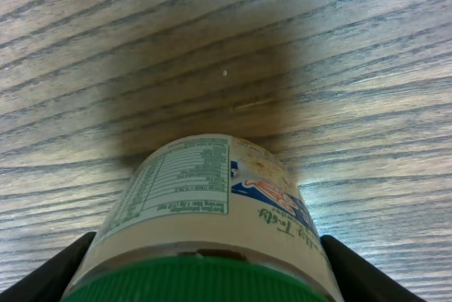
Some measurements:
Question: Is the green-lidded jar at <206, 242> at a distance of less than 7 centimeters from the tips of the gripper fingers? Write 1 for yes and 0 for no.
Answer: 1

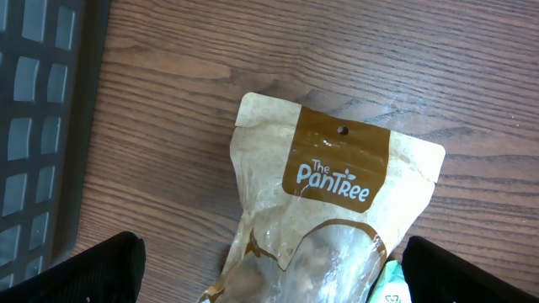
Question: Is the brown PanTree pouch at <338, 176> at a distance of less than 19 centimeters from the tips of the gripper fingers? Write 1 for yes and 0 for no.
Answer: 1

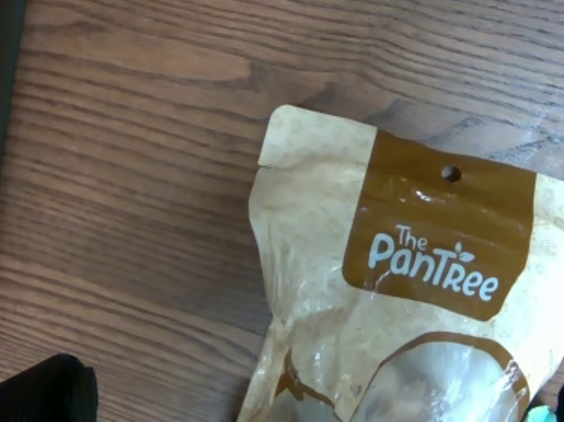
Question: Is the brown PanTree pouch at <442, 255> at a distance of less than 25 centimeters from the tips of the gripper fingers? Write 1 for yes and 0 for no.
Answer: 1

